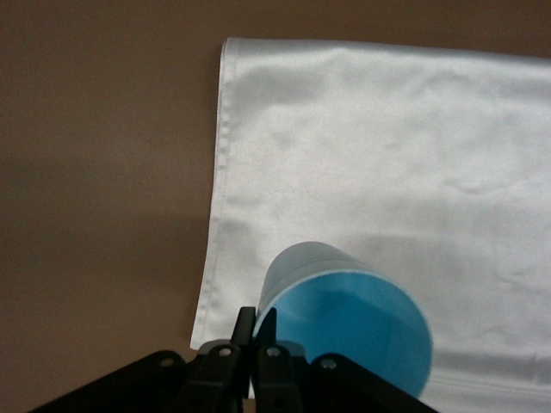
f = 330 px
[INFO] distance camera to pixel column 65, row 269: 34.5 centimeters
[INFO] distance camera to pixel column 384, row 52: 31.3 centimeters
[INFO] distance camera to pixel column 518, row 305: 33.2 centimeters
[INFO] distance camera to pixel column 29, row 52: 33.2 centimeters
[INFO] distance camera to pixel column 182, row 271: 34.2 centimeters
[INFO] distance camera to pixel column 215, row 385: 9.3 centimeters
